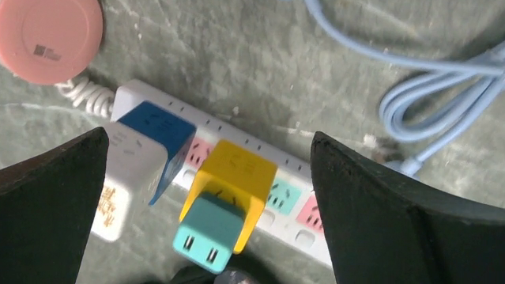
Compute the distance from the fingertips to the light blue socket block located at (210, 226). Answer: 11.3 cm
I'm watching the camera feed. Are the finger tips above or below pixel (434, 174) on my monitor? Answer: above
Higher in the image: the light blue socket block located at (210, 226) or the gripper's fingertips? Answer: the gripper's fingertips
